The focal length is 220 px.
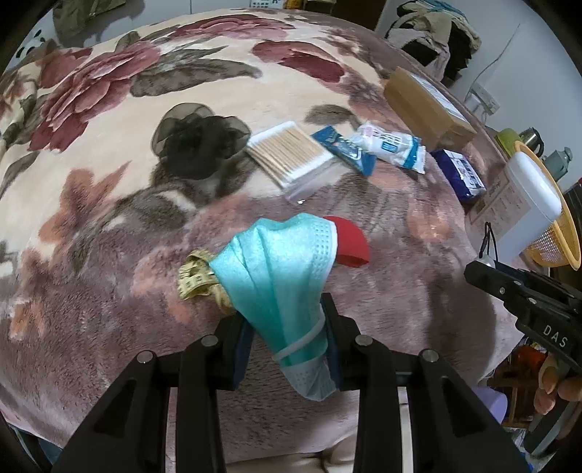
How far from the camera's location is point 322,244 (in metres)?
0.090

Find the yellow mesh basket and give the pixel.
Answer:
[560,233]

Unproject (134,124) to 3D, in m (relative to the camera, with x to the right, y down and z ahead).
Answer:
(-0.244, -0.184, 0.250)

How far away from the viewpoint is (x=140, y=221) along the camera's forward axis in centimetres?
18.1

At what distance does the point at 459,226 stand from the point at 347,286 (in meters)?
0.186

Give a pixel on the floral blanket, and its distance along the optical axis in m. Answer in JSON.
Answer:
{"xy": [109, 153], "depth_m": 0.225}

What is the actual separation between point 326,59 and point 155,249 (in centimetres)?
46.8

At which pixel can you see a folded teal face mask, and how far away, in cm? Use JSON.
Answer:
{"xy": [280, 262], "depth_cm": 8.7}

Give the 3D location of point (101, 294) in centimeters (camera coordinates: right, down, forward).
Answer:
(-18.9, 5.1, 16.0)

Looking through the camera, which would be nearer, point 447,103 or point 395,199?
point 395,199

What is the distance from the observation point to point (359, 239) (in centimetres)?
19.8

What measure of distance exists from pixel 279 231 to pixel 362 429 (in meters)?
0.077

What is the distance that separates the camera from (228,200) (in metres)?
0.204

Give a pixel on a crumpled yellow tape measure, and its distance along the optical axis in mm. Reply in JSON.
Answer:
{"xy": [196, 277], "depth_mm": 158}

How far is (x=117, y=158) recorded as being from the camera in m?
0.222

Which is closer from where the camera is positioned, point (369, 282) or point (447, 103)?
point (369, 282)

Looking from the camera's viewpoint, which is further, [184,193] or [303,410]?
[184,193]

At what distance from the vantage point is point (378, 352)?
0.069 metres

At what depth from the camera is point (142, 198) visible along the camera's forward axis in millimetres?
189

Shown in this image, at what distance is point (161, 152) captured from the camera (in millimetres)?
166

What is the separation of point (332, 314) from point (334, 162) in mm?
188
